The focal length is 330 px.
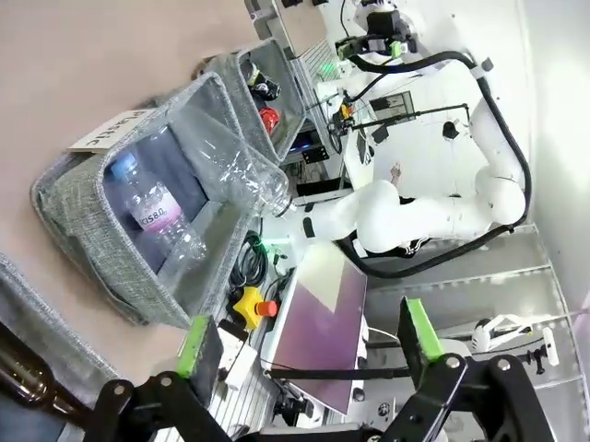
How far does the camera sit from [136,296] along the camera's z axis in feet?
1.00

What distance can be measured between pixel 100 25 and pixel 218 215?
0.35m

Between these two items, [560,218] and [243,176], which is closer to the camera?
[243,176]

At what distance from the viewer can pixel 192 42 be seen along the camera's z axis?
0.54 m

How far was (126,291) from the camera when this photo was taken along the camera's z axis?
0.987ft

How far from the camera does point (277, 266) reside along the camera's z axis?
97.1cm

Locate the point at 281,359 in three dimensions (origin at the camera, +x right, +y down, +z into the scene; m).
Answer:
(-0.035, 0.356, 0.844)

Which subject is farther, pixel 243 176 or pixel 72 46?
pixel 243 176

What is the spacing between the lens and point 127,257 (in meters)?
0.27

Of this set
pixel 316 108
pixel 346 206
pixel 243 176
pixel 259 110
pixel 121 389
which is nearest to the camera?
pixel 121 389

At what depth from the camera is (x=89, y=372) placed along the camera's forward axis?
274mm

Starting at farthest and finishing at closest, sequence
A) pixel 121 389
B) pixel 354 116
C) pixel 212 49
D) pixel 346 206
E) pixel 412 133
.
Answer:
1. pixel 412 133
2. pixel 354 116
3. pixel 346 206
4. pixel 212 49
5. pixel 121 389

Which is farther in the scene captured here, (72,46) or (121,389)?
(72,46)

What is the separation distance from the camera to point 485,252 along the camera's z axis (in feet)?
10.03

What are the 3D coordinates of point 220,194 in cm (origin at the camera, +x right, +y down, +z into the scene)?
(-12.3, -5.2, 54.6)

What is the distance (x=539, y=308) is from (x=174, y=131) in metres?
3.19

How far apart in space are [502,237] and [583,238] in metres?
1.11

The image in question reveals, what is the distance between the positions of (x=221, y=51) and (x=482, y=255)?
3.26m

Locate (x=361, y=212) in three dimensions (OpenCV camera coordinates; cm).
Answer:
(17.3, -3.6, 84.9)

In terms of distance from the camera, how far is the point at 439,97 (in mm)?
2632

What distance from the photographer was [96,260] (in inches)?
10.78

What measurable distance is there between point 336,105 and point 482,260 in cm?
230.8

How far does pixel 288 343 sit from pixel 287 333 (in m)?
0.03
